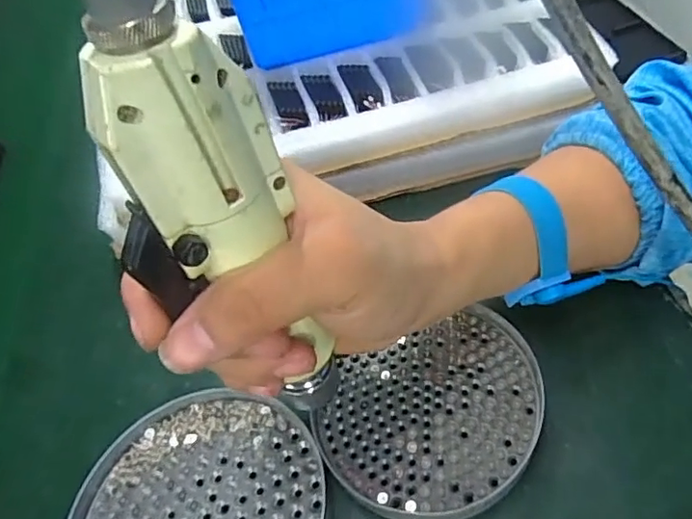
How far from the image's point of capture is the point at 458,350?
29.6 cm

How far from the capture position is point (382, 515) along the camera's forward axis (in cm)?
25.9

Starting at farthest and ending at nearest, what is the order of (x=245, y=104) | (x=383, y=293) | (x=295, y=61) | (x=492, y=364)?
(x=295, y=61) > (x=492, y=364) > (x=383, y=293) > (x=245, y=104)

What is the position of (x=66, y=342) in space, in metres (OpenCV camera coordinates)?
(-0.163, 0.049, 0.357)

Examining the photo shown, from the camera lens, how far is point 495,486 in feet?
0.830

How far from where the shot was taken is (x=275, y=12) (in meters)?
0.359

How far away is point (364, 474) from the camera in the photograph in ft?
0.878

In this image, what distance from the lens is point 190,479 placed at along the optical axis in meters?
0.283

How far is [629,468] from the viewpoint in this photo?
0.834ft

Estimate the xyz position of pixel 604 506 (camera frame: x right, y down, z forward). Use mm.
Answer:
(121, 115, 248)

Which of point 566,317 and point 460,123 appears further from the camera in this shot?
point 460,123

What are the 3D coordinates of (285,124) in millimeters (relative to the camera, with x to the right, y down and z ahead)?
(-37, -87, 361)

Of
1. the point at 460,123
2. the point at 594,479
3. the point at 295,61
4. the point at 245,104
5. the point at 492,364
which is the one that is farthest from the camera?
the point at 295,61

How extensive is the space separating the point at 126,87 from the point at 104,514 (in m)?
0.221

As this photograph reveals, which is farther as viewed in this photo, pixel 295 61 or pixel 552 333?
pixel 295 61

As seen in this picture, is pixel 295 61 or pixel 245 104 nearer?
pixel 245 104

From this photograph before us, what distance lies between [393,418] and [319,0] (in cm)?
26.6

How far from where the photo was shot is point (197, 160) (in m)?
0.157

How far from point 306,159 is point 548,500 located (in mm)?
236

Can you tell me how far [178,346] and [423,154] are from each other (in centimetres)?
23.1

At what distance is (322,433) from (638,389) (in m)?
0.166

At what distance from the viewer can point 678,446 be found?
255mm
